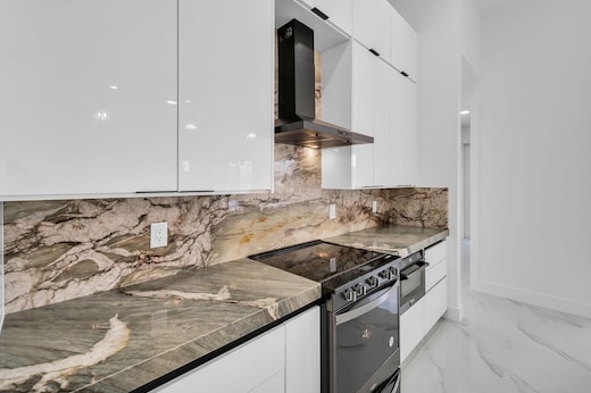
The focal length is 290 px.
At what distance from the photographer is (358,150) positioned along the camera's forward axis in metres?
2.12

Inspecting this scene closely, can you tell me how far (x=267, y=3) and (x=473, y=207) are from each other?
3300 millimetres

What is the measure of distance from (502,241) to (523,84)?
1718 millimetres

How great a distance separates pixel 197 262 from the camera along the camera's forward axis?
1534 mm

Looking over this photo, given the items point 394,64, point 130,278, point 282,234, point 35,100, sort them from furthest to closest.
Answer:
point 394,64 > point 282,234 > point 130,278 > point 35,100

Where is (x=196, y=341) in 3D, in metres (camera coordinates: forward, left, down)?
(0.88, 0.30, 0.42)

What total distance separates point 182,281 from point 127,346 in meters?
0.53

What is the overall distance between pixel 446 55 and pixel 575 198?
1894mm

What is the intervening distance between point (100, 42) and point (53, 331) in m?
0.92

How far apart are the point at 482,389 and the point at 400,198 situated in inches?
65.6

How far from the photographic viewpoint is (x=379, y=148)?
7.67 ft

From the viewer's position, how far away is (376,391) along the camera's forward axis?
1655 millimetres

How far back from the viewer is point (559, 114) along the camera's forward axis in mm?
3033

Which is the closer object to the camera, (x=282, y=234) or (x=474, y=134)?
(x=282, y=234)

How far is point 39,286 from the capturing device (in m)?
1.06

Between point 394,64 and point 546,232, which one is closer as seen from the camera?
point 394,64

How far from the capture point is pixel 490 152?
3.44 meters

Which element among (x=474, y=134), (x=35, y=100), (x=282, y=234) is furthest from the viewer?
(x=474, y=134)

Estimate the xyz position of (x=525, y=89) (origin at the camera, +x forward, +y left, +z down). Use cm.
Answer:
(320, -245, -116)

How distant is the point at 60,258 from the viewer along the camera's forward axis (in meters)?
1.11

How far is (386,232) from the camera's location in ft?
8.91

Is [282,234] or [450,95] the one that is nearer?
[282,234]

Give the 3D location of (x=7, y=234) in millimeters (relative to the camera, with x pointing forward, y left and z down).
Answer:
(987, 1011, 131)
